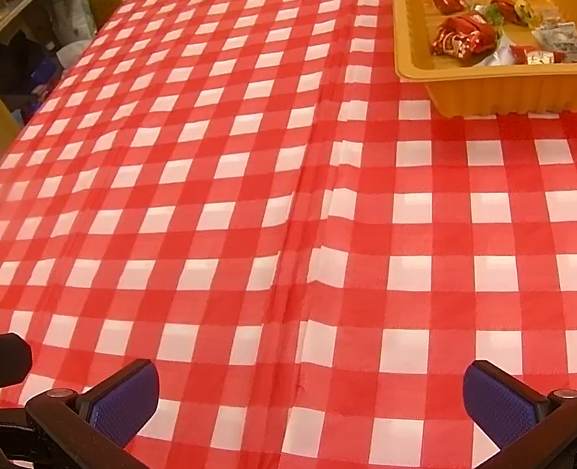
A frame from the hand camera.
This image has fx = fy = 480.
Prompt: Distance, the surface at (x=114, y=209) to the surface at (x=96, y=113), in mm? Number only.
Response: 193

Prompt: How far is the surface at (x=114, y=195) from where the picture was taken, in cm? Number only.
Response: 45

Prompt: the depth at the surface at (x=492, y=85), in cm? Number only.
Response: 34

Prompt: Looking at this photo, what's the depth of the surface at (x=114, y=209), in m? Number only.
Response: 0.44

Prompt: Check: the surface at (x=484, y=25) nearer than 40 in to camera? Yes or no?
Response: Yes

